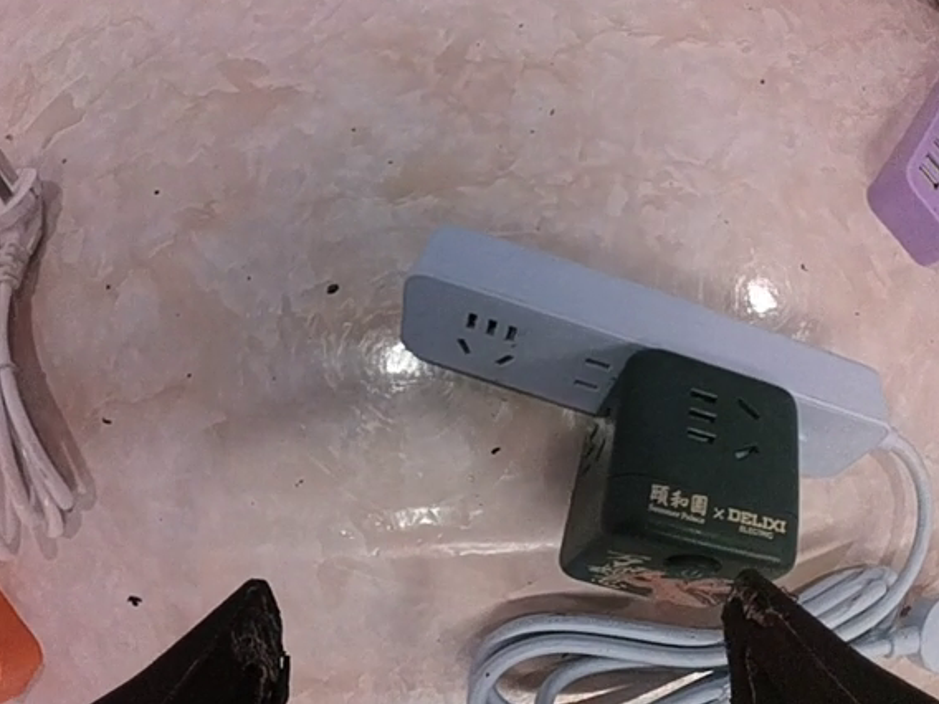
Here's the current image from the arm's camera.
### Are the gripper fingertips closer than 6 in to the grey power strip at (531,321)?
Yes

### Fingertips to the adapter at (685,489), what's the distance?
6.9 cm

